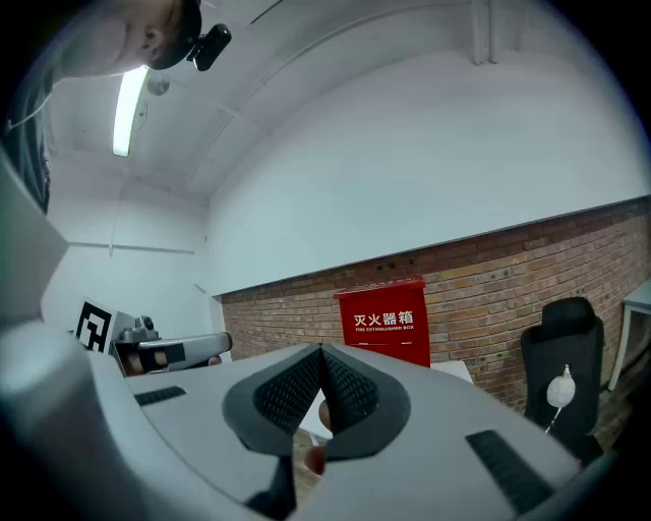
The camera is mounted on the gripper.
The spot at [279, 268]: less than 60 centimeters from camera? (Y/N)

N.

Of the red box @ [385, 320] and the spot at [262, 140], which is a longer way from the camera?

spot at [262, 140]

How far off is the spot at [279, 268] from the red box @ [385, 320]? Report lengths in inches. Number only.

36.7

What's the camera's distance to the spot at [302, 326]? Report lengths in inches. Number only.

49.1

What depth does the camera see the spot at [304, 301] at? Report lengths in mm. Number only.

1247

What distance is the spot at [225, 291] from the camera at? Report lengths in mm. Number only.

1741

